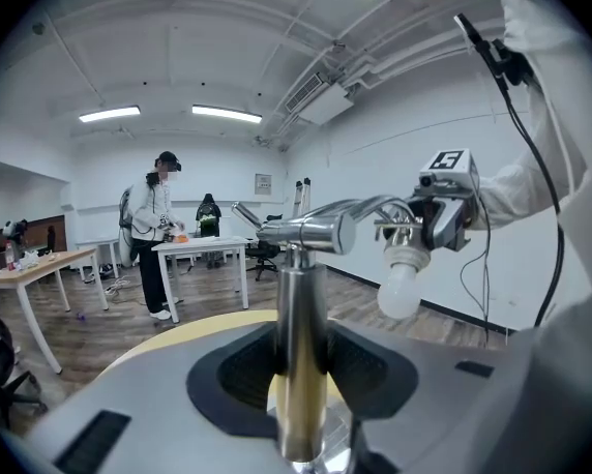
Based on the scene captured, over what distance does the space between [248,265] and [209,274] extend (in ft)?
2.788

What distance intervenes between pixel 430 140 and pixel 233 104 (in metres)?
3.491

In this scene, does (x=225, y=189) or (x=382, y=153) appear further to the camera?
(x=225, y=189)

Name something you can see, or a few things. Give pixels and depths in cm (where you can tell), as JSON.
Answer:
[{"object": "standing person", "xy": [157, 236], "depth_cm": 121.1}, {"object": "post", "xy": [300, 349], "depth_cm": 6.7}, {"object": "white bulb", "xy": [402, 287]}]

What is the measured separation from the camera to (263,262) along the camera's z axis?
2675mm

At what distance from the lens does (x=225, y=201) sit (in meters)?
3.703

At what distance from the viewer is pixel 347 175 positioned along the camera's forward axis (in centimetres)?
255.1

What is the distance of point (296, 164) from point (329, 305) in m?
3.533

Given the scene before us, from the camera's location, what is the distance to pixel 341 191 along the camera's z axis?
2708 mm

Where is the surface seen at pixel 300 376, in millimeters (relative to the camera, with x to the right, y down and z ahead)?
(2, 76, 68)

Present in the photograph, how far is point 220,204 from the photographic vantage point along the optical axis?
12.011 feet

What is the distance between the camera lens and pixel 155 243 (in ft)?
4.014

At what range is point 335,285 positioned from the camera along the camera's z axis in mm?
2303

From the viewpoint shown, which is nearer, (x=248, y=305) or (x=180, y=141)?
(x=248, y=305)

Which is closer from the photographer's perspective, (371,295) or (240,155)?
(371,295)

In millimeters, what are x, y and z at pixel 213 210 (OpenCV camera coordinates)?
(-1588, -518, 2808)

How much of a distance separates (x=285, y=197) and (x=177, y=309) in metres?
3.792

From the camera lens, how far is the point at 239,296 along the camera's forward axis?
6.209ft
